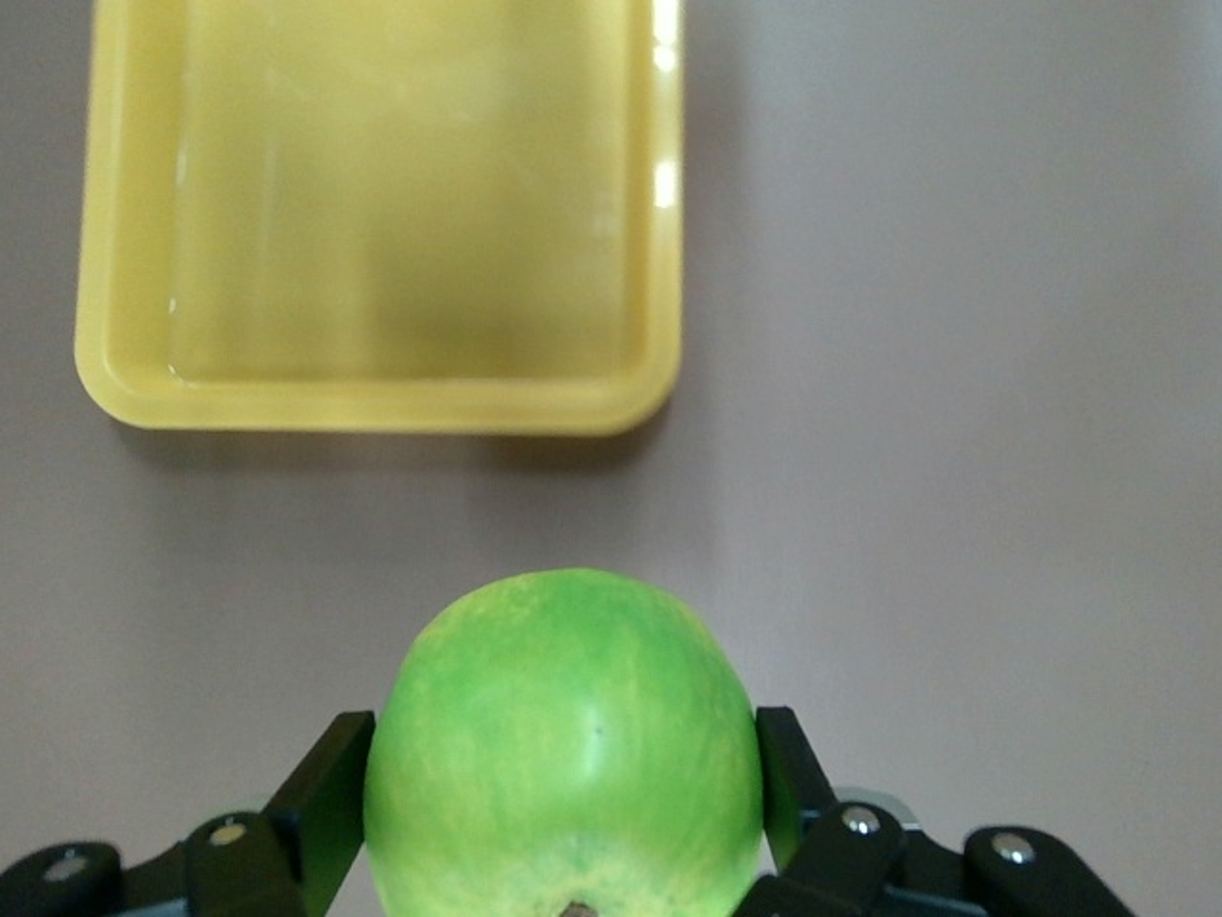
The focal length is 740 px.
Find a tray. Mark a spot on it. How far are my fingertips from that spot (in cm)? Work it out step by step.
Where the fingertips would meet: at (566, 730), depth ≈ 16.4 cm
Tray: at (382, 394), depth ≈ 31.1 cm
Forward = object depth - fingertip depth = 31.1 - 16.4 = 14.7 cm
Right of the fingertips ≈ -8.7 cm
Down from the fingertips ≈ -8.8 cm
Total distance = √(forward² + right² + down²) = √(14.7² + (-8.7)² + (-8.8)²) = 19.2 cm
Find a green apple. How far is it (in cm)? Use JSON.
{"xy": [566, 734], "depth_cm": 12.1}
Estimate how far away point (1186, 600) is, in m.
0.320
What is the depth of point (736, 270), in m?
0.338
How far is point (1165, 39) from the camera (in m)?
0.340
